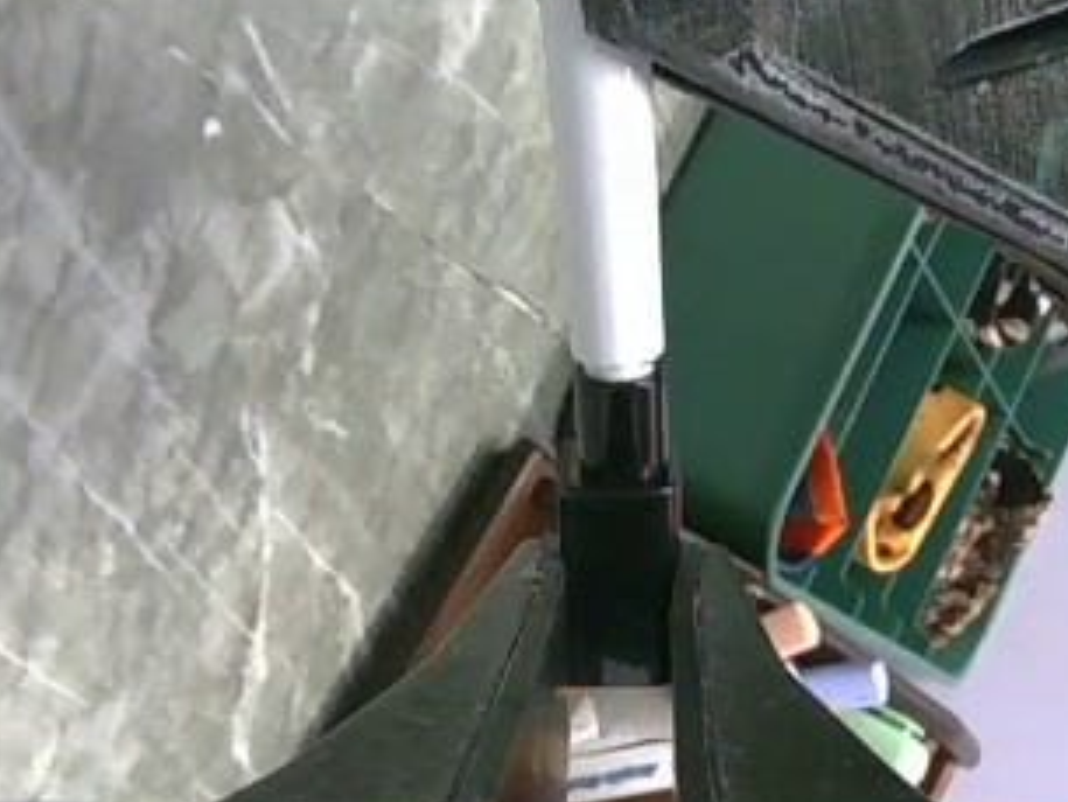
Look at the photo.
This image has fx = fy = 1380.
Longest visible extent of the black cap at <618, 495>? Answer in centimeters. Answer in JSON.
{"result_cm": 3.1}

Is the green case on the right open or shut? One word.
Open

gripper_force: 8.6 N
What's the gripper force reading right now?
8.6 N

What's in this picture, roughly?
Gripper jaws around a white and black marker-like object, with a marbled surface on the left and a green compartmented case of small items on the right.

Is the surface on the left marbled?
Yes, it's grey-green with pale marble-like veins.

